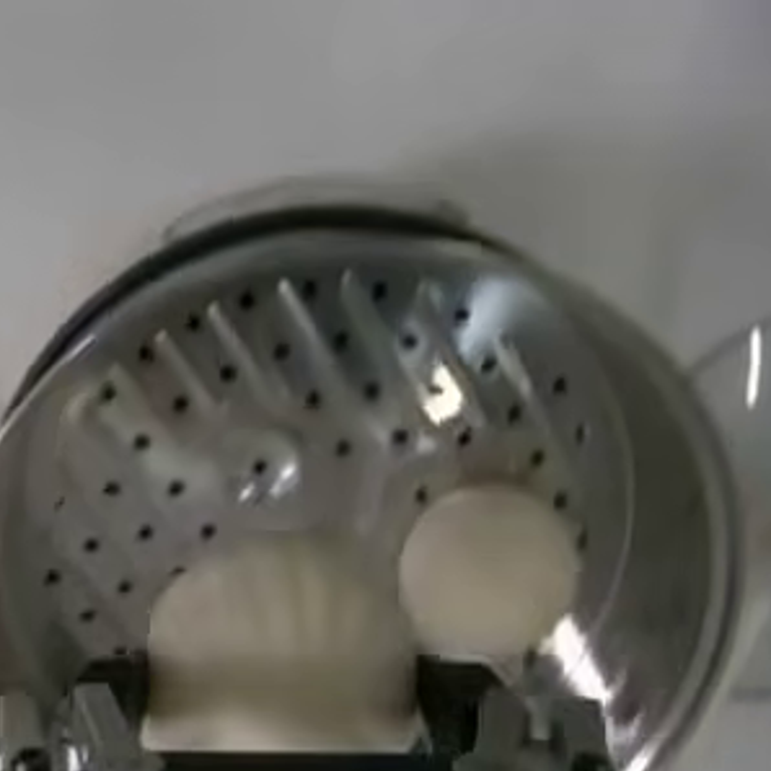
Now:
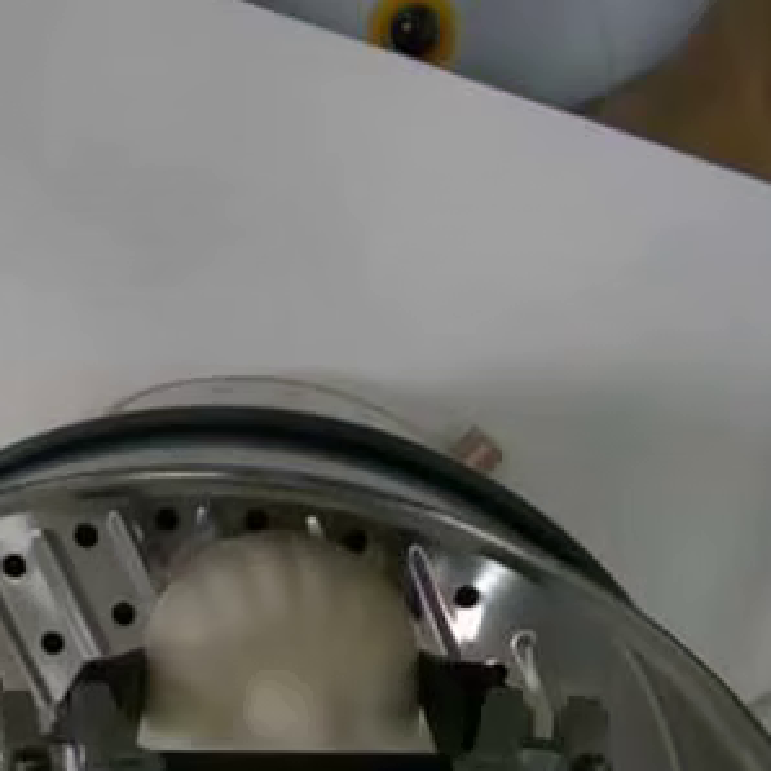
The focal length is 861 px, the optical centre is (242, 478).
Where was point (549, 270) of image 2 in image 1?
[489, 48]
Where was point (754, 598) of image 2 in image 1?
[682, 294]
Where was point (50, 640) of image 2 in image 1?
[178, 403]
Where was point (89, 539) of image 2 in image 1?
[193, 324]
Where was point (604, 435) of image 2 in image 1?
[550, 182]
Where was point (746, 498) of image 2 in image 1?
[668, 213]
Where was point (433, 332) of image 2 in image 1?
[401, 120]
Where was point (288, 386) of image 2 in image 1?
[291, 189]
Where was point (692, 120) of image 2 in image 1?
out of view
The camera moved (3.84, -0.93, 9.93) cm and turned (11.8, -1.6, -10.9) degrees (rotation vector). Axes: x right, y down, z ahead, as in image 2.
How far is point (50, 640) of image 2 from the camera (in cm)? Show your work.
Same point in image 1: (178, 403)
Lens distortion: small
Without the rotation = (178, 403) rotated by (-11.8, 1.6, 10.9) degrees = (200, 571)
Parallax in x = 200 - 50 = 150 px
Pixels from centre = 200 - 242 = -42 px
Depth = (focal length × move right - pixels from centre × move ahead) / parallax = (861 × 3.84 - (-42) × 9.93) / 150 = (3306.24 - (-417.06)) / 150 = 3723.3 / 150 = 24.8 cm
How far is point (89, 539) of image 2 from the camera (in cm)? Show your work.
Same point in image 1: (193, 324)
Lens distortion: small
Without the rotation = (193, 324) rotated by (-11.8, 1.6, 10.9) degrees = (230, 498)
Parallax in x = 230 - 89 = 141 px
Pixels from centre = 230 - 242 = -12 px
Depth = (focal length × move right - pixels from centre × move ahead) / parallax = (861 × 3.84 - (-12) × 9.93) / 141 = (3306.24 - (-119.16)) / 141 = 3425.4 / 141 = 24.3 cm
